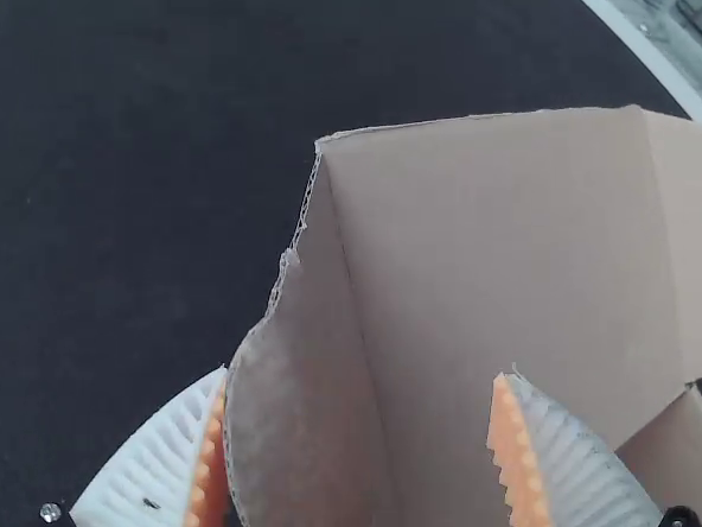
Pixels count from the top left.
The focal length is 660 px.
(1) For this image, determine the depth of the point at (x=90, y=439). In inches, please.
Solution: 9.9 inches
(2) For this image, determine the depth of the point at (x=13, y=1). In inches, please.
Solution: 15.9 inches
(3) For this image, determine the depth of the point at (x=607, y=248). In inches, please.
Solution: 8.9 inches
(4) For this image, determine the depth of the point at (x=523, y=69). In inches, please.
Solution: 22.0 inches
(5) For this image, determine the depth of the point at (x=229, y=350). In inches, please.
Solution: 11.8 inches
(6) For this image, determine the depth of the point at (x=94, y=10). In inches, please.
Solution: 16.7 inches
